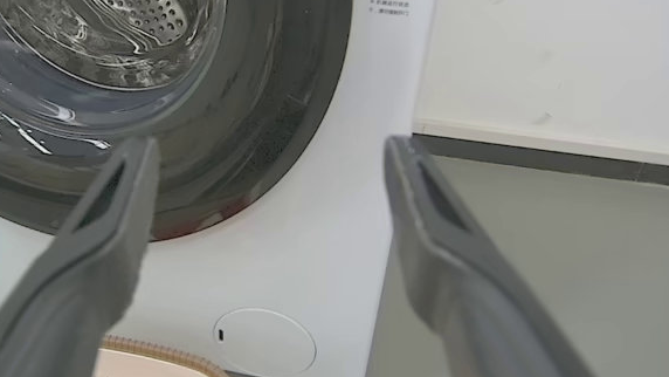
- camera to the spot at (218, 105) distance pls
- Depth: 0.463 meters.
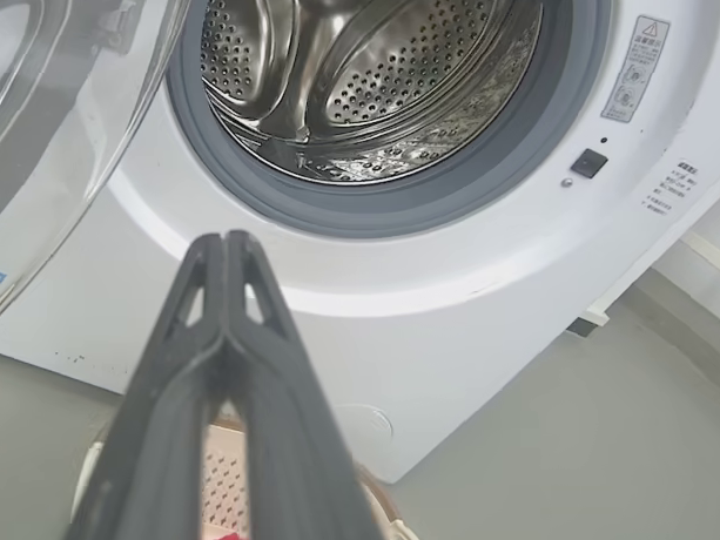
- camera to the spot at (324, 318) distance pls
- Depth: 0.592 meters.
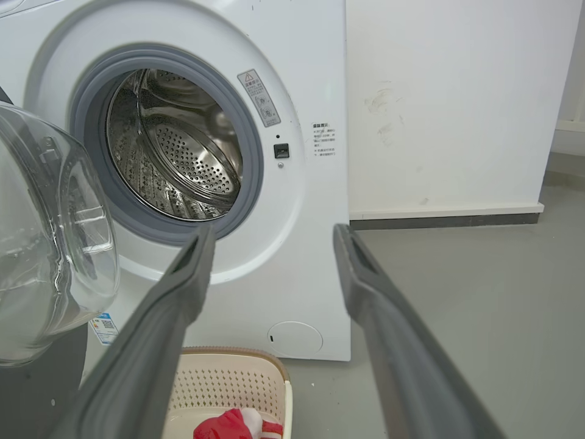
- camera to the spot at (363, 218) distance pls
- Depth: 1.107 meters.
